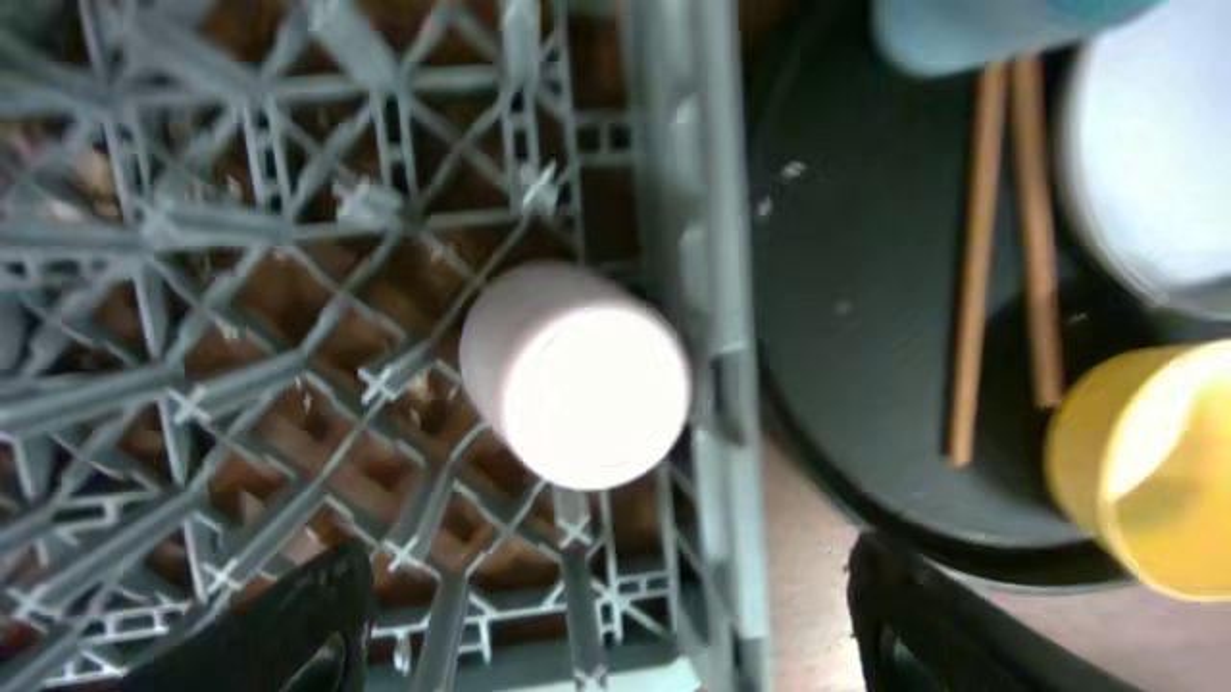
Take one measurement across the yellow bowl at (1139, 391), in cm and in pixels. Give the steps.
Physical size: about 10.2 cm
Edge pixels: (1137, 352), (1137, 577)
Size in pixels = 577 - 352 = 225 px
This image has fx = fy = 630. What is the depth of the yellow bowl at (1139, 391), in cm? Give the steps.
Distance = focal length * physical size / size in pixels = 630 * 10.2 / 225 = 28.6 cm
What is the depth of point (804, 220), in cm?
28.4
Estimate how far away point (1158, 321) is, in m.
0.31
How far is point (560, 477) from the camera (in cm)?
18.1
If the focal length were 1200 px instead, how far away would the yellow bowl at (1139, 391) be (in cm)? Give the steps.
Distance = focal length * physical size / size in pixels = 1200 * 10.2 / 225 = 54.4 cm
